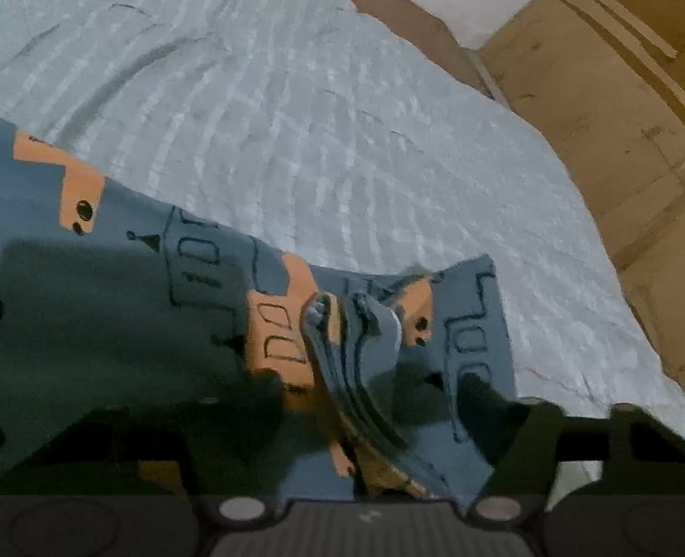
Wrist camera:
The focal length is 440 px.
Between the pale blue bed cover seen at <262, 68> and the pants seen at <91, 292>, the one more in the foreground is the pants.
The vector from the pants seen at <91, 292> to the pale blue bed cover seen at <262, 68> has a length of 235 millimeters.
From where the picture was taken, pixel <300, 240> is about 224 millimeters away.
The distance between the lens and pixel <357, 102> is 355 millimeters.
